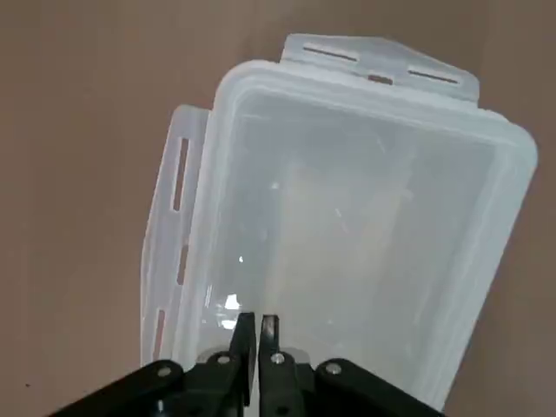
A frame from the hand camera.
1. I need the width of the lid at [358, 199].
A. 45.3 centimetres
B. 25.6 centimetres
B
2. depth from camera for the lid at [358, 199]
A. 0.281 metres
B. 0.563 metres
A
